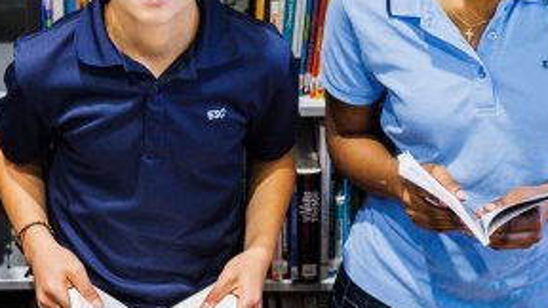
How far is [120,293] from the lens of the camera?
2.20 meters

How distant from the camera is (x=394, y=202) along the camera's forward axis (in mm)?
2206

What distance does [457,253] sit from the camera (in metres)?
2.15

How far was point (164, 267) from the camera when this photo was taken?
2.20 metres

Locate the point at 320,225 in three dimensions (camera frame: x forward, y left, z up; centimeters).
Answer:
(275, -10, -15)

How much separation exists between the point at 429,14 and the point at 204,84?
1.21 feet

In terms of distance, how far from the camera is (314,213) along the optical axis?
2731 millimetres

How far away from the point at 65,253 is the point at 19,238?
12 centimetres

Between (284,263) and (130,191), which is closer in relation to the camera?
(130,191)

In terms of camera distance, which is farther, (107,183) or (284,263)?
(284,263)

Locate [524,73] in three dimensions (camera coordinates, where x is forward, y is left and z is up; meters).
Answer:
(2.04, -0.38, 0.12)

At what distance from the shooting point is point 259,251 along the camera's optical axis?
2.21 meters

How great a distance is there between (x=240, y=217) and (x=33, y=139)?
39cm

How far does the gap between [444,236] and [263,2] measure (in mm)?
654

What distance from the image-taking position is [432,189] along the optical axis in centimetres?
193

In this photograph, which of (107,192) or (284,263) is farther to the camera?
(284,263)

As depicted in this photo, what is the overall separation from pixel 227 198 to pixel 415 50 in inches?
16.0

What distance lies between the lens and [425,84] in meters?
2.06

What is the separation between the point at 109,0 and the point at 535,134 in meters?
0.71

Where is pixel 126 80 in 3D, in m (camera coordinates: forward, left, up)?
(2.09, 0.23, 0.12)

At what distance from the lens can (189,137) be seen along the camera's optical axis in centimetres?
212
